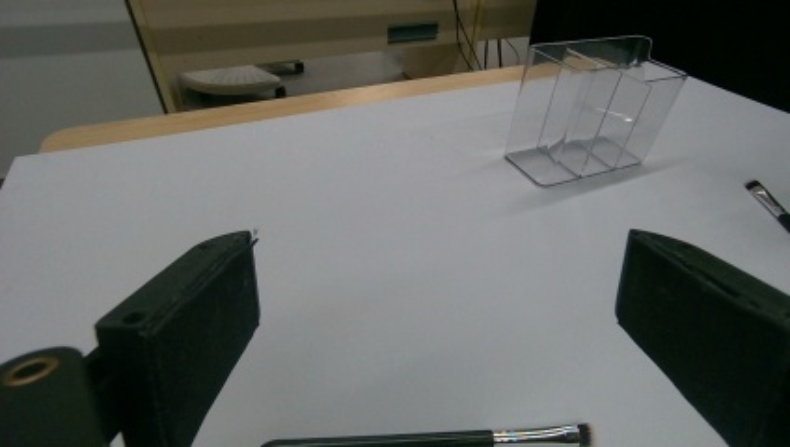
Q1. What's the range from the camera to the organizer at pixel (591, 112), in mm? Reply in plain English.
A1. From the viewpoint of this photo, the organizer at pixel (591, 112) is 304 mm away.

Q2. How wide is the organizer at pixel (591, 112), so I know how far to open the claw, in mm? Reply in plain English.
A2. The organizer at pixel (591, 112) is approximately 133 mm in width.

